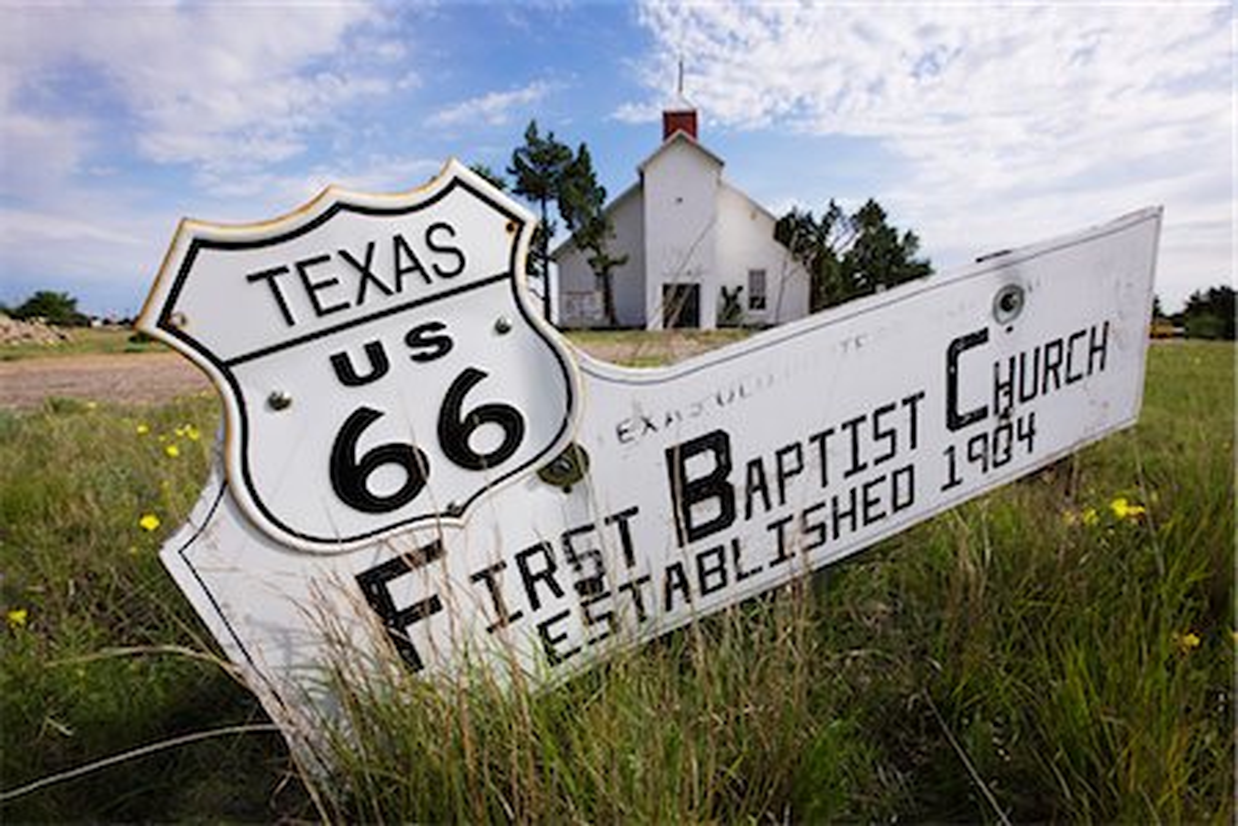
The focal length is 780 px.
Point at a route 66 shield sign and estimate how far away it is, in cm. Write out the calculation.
Location: (370, 356)
Edges: (144, 318), (573, 395)
Size in the image = √((573 - 144)² + (395 - 318)²) = 436 px
Physical size ≈ 41.0 cm
Depth = focal length × physical size / size in the image = 780 × 41.0 / 436 = 73.3 cm
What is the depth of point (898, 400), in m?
0.944
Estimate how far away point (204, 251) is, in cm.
66.0
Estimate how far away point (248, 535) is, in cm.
71.3
